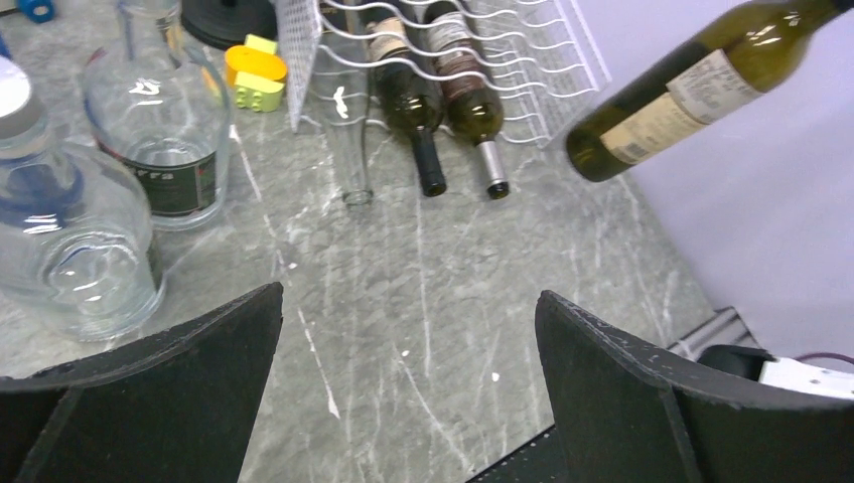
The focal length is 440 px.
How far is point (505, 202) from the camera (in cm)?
58.8
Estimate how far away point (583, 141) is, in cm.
45.3
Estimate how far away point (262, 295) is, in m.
0.131
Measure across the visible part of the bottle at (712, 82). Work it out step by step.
Real span ≈ 6.9 cm
Edge pixels: (687, 41), (731, 112)
Span in the image = sqrt((731 - 687)^2 + (112 - 41)^2) = 84 px
